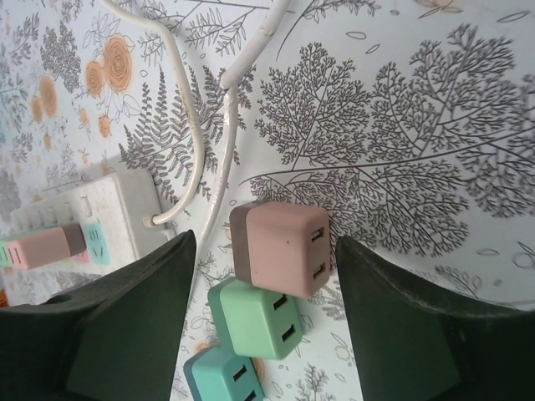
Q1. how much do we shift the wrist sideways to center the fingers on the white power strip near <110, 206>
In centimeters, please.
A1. I'd say 11.4 centimeters left.

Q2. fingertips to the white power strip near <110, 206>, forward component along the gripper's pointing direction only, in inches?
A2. Approx. 2.6 inches.

